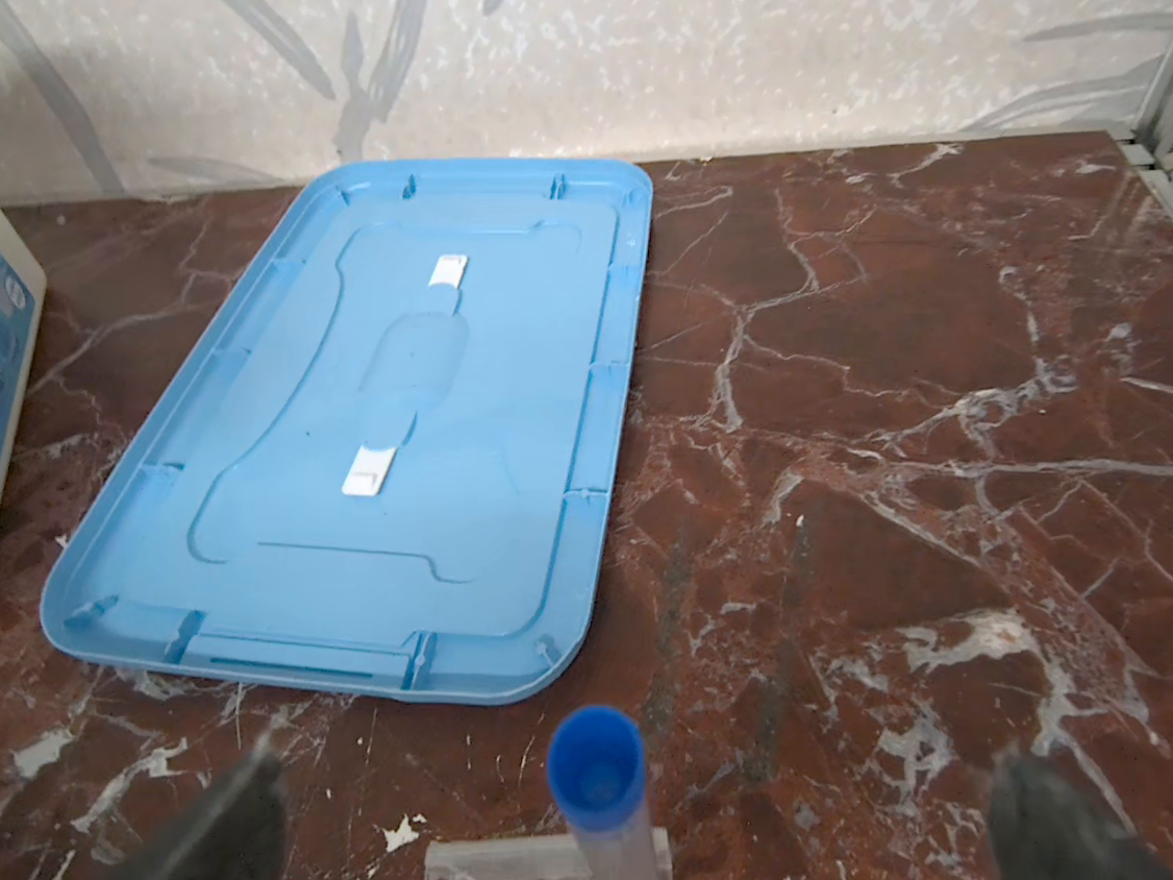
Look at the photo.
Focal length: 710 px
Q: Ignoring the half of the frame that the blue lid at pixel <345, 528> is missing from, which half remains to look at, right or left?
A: Left.
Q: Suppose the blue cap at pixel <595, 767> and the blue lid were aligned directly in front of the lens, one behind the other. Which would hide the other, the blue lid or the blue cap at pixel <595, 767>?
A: The blue cap.
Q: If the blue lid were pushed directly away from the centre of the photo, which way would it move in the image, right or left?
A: Left.
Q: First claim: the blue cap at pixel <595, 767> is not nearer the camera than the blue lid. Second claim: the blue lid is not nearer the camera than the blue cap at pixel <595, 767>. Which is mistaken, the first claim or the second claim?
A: The first claim.
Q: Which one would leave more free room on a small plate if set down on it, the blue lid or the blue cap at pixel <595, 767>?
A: The blue cap.
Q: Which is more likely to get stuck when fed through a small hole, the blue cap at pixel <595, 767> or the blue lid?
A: The blue lid.
